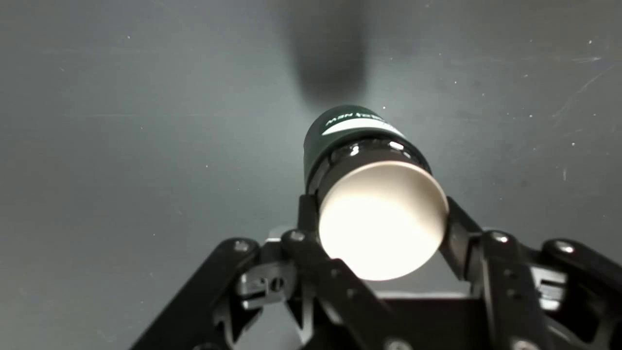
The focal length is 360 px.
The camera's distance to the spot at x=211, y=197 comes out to 37 centimeters.
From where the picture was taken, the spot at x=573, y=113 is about 33 centimeters away.
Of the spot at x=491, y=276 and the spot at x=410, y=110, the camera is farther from the spot at x=410, y=110.
